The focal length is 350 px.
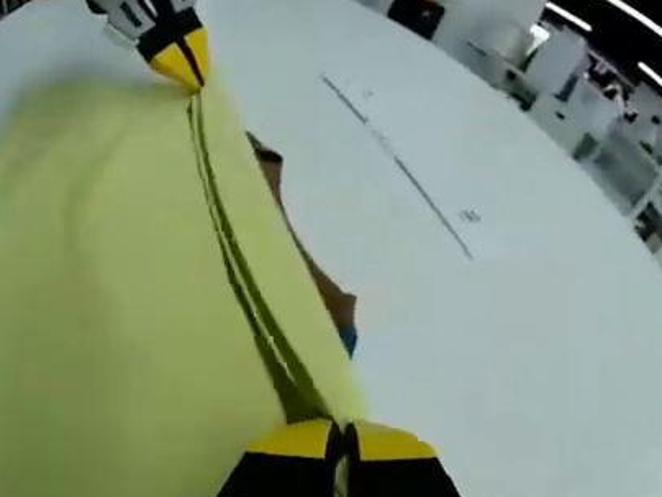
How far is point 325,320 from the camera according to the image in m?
0.142

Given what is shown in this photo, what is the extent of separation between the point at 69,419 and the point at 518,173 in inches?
19.08

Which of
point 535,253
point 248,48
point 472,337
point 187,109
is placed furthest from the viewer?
point 248,48

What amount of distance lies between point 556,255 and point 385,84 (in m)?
0.305

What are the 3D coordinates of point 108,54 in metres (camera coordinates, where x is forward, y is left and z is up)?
(0.275, 0.238, 0.210)

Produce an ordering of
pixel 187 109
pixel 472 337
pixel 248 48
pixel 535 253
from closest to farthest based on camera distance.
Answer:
1. pixel 472 337
2. pixel 187 109
3. pixel 535 253
4. pixel 248 48

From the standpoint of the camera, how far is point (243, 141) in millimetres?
218

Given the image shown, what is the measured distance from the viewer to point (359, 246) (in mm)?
203

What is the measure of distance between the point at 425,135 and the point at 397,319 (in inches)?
9.65

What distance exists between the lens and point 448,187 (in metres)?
0.290

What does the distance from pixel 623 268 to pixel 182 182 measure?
53.2 cm

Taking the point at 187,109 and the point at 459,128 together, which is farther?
the point at 459,128

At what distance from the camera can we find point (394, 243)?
21.5 cm

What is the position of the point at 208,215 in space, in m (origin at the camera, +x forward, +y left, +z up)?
(0.172, 0.063, 0.017)

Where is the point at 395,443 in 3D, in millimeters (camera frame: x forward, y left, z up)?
(85, -18, -54)

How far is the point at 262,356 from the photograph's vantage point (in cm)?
12.9

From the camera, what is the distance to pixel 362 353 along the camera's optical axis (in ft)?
0.514

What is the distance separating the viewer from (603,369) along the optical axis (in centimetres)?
20.9

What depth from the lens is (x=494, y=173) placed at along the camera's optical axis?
359 millimetres

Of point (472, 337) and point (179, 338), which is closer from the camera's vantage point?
point (179, 338)

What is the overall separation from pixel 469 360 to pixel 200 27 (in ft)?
0.986

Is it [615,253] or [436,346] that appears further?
[615,253]

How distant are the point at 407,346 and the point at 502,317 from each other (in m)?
0.084
